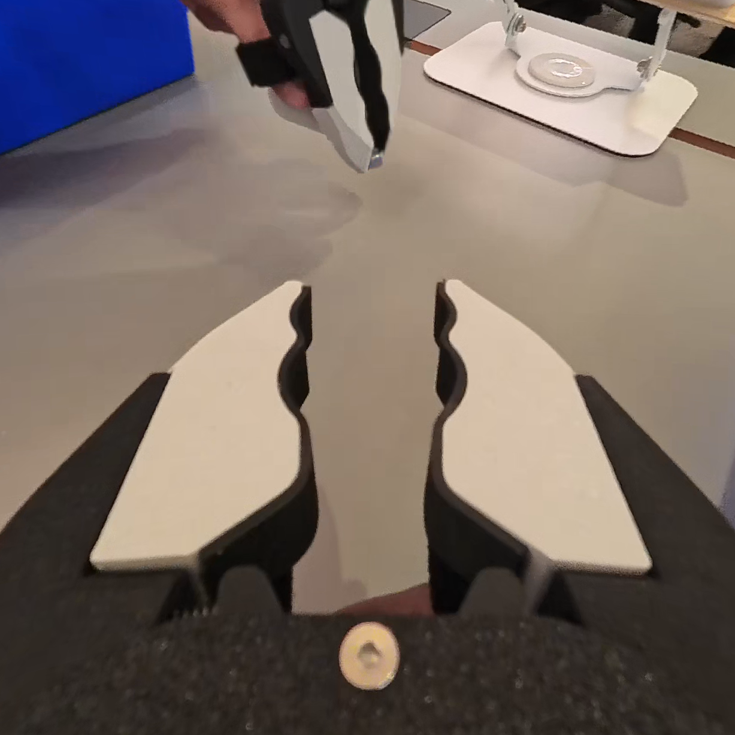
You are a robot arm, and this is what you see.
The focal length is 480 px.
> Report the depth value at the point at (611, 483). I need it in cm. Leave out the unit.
7.3
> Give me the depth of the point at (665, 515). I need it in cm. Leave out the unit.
6.9
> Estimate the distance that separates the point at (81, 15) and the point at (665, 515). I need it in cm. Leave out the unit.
44.0
